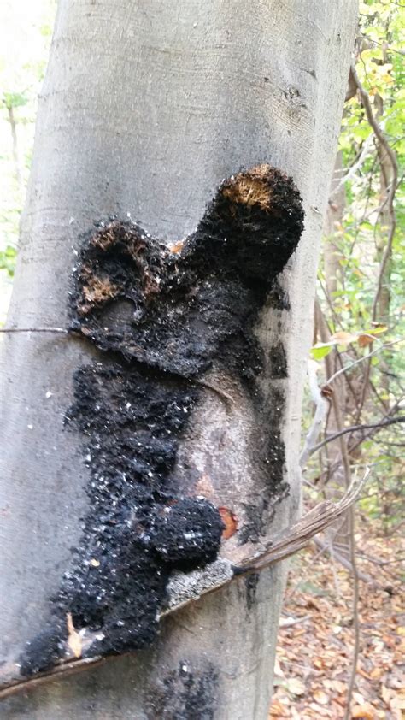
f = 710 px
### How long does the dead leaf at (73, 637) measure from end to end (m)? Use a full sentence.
Physically, the dead leaf at (73, 637) is about 0.043 meters in length.

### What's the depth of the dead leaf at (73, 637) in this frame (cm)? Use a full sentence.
The distance from the camera to the dead leaf at (73, 637) is 68.2 centimeters.

